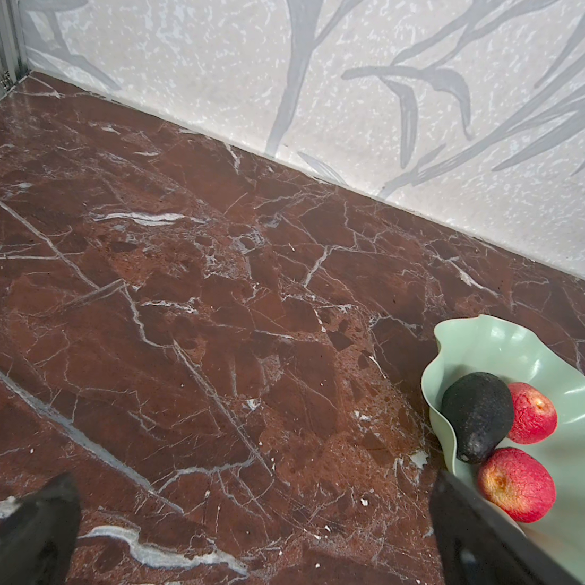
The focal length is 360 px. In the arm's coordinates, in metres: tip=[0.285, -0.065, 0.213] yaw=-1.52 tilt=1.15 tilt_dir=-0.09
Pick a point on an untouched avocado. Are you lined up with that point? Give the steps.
Untouched avocado: at (476, 405)
Where the gripper would land, going straight down: (158, 554)
Offset right in the picture: about 0.273 m
Offset up in the picture: about 0.107 m
Picture right, in the arm's axes = (cos(yaw), sin(yaw)) = (cos(-1.52), sin(-1.52)) = (0.051, -0.999)
Picture up, in the arm's axes = (-sin(yaw), cos(yaw)) = (0.999, 0.051)
Move = offset right * picture right + offset up * picture up = 0.273 * (0.051, -0.999) + 0.107 * (0.999, 0.051) = (0.121, -0.267) m
Target = tip + move = (0.285, -0.065) + (0.121, -0.267) = (0.406, -0.332) m
Distance to move = sqrt(0.121^2 + (-0.267)^2) = 0.293 m
Lined up (within 0.02 m)? 0.293 >= 0.02, so no
